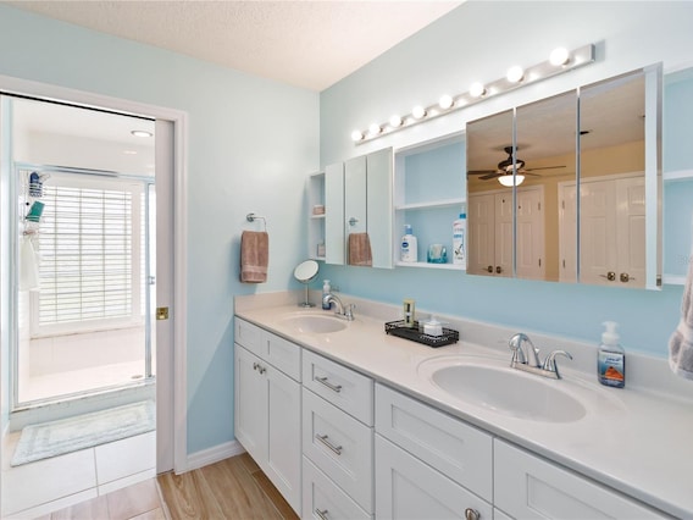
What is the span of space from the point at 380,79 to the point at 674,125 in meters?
1.38

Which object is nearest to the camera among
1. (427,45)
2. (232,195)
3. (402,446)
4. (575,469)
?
(575,469)

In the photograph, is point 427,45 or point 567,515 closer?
point 567,515

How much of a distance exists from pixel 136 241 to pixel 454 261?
2.99 m

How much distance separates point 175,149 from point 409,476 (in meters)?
1.93

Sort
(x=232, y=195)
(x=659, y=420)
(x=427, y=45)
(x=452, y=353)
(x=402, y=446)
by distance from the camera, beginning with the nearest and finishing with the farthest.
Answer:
1. (x=659, y=420)
2. (x=402, y=446)
3. (x=452, y=353)
4. (x=427, y=45)
5. (x=232, y=195)

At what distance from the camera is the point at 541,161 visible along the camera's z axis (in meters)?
1.31

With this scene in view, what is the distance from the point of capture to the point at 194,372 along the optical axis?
2.09 m

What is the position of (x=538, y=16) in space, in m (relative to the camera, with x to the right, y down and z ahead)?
(0.70, -0.89, 1.38)

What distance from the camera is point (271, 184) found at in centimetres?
235

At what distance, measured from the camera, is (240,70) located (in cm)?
221

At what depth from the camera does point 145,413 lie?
8.97 feet

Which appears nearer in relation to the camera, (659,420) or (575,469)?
(575,469)

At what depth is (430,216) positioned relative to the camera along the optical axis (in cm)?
180

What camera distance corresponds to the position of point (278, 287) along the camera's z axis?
7.90ft

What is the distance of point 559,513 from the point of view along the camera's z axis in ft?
2.53

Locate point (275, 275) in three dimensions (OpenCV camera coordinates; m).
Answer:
(-0.47, 0.10, 2.39)

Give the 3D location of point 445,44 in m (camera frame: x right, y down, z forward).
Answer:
(0.45, -0.99, 1.70)

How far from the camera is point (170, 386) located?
2.04 meters

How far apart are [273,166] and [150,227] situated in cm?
165

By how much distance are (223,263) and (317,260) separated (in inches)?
24.7

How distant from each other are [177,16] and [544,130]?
65.5 inches

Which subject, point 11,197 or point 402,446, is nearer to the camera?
point 402,446
